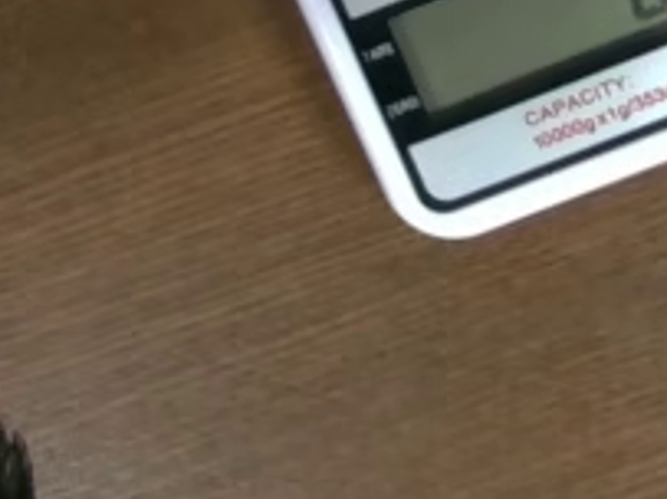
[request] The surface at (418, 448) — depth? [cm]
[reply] 22.4
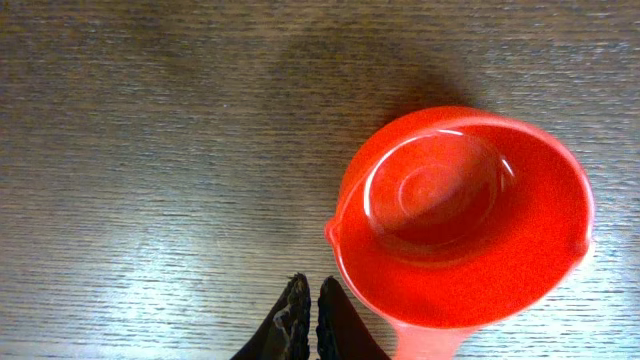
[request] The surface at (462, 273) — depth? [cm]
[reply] 10.1
